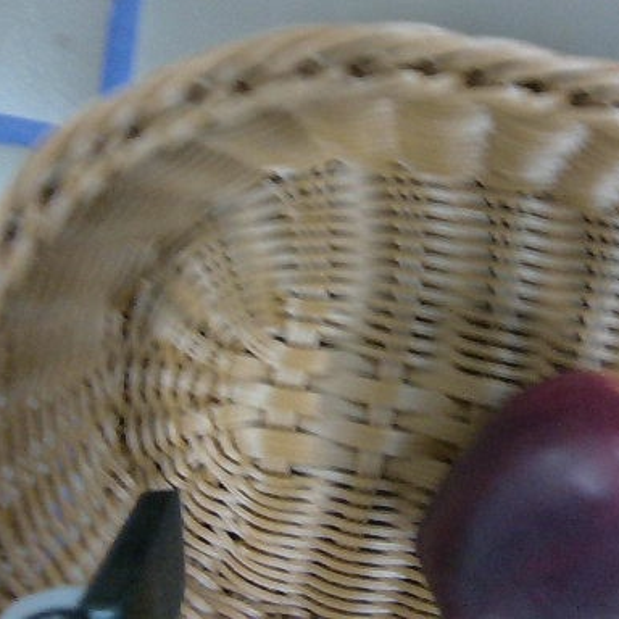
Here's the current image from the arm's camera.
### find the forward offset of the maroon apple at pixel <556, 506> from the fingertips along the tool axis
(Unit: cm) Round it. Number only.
4

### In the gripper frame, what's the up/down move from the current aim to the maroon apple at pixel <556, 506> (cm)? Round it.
2 down

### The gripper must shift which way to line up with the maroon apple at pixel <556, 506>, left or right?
right

